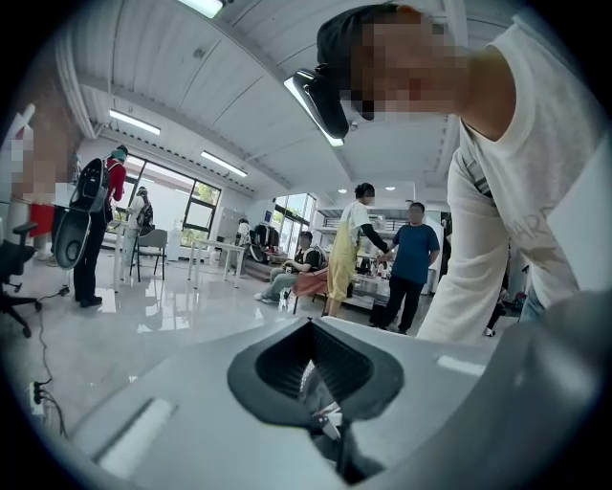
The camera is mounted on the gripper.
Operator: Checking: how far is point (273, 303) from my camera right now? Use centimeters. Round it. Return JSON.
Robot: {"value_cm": 209}
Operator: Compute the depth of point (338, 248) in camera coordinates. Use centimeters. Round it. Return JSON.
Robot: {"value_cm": 155}
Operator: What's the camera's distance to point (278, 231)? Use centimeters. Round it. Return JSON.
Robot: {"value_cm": 570}
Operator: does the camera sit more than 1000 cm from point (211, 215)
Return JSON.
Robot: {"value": false}
